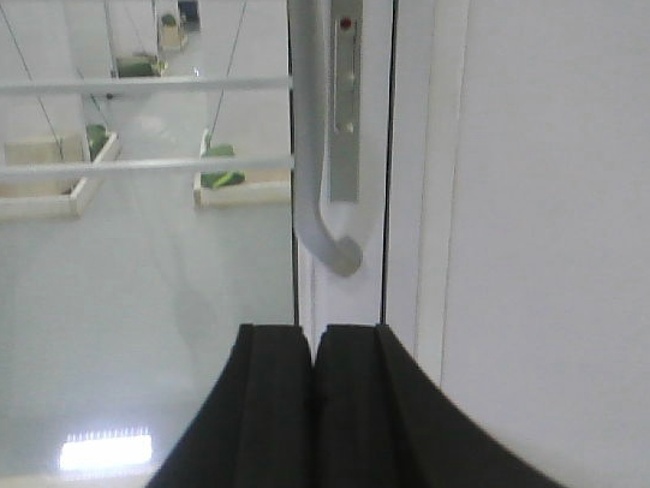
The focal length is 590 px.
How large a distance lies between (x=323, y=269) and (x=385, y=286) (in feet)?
0.22

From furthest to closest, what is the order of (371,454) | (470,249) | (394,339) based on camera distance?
(470,249) > (394,339) > (371,454)

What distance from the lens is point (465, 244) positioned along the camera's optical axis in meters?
0.58

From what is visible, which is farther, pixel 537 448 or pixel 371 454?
pixel 537 448

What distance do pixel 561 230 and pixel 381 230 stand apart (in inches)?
6.30

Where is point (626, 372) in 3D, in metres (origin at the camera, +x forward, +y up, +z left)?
(0.621, -0.129, -0.305)

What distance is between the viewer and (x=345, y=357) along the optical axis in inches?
4.13

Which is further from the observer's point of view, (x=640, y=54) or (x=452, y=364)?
(x=452, y=364)

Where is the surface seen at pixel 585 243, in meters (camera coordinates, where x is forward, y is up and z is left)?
(0.552, 0.001, -0.238)

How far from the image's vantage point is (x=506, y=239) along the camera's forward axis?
1.891 feet

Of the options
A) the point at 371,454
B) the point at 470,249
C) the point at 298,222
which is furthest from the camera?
the point at 470,249

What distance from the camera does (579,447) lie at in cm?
66.5

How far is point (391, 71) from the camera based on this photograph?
0.50 metres

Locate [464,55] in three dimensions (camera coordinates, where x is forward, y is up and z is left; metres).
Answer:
(0.505, 0.161, -0.119)

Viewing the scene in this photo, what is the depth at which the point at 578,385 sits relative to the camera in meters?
0.63

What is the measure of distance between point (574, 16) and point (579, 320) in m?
0.29

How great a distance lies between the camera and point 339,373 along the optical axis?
0.330ft

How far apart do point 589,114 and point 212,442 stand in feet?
1.61

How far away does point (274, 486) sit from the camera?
2.98 inches

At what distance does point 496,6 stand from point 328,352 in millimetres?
463

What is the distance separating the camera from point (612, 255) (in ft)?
1.84

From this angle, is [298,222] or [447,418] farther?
[298,222]

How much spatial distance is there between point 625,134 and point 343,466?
0.51 metres
